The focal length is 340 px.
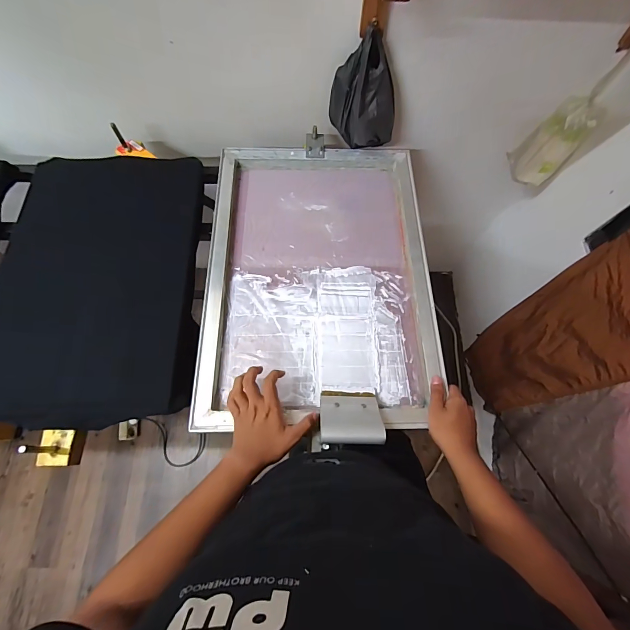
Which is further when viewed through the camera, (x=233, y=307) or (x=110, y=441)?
(x=110, y=441)

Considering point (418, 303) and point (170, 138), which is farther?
point (170, 138)

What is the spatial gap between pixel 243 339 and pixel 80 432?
353 millimetres

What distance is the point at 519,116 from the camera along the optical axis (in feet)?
3.199

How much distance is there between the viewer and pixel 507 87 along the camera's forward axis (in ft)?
3.125

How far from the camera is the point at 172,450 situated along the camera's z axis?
139.6 cm

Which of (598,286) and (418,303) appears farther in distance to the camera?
(598,286)

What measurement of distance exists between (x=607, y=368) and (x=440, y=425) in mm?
492

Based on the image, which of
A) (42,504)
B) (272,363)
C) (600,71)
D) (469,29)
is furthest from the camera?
(42,504)

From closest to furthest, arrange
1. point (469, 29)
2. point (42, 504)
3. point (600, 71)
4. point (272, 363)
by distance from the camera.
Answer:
point (272, 363) < point (600, 71) < point (469, 29) < point (42, 504)

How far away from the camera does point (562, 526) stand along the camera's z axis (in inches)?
34.13

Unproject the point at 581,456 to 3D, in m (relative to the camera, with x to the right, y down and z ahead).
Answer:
(0.613, 0.326, 0.791)

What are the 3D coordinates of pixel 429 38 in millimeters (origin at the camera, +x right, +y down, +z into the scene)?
(328, -789, 981)

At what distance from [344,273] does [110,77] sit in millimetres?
773

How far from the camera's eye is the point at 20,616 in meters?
1.184

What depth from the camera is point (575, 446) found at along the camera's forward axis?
827 millimetres

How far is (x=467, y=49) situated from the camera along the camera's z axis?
3.151 ft

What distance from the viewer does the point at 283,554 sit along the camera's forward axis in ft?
0.872

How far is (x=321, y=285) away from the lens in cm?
73.0

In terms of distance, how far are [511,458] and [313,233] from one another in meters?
0.938

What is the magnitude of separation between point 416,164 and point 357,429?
42.79 inches

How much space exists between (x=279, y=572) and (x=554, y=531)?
1007mm

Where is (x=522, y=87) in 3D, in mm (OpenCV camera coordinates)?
(561, -616, 928)
